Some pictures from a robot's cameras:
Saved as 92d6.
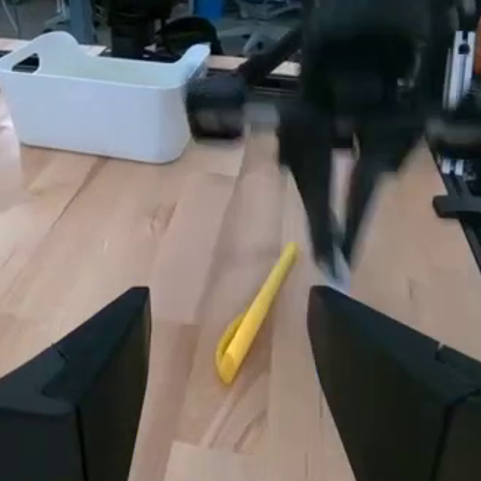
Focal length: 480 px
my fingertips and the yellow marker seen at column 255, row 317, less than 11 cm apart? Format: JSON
{"estimate": false}
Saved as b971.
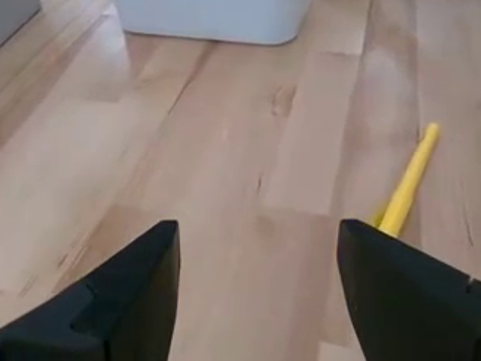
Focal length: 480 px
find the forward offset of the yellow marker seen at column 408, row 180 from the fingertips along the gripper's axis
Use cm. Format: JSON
{"estimate_cm": 17.4}
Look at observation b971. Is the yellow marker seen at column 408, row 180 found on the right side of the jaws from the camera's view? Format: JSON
{"estimate": true}
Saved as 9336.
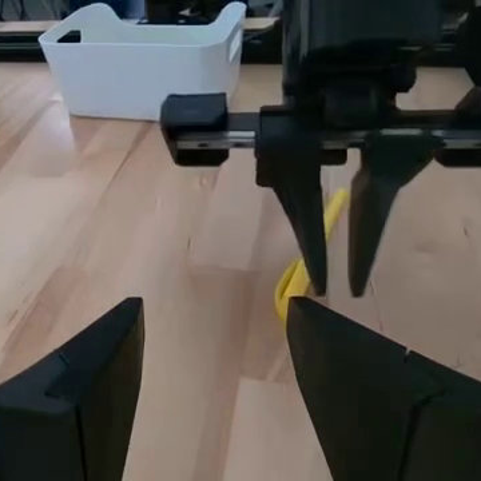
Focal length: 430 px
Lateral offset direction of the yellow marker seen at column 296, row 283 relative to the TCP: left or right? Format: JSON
{"estimate": "right"}
